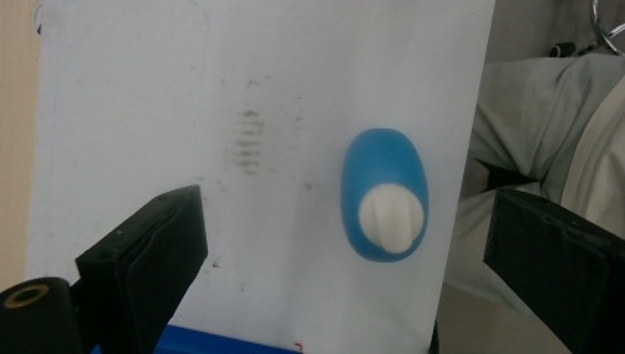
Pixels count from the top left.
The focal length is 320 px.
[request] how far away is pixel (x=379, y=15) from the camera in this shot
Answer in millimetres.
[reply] 339 mm
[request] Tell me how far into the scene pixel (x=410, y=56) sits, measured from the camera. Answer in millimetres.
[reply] 338 mm
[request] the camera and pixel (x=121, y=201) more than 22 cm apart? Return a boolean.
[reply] True
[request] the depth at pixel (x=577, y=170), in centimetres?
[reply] 42.0 cm
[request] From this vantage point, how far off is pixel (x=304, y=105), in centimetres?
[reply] 35.2 cm
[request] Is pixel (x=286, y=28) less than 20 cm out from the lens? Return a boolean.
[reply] False
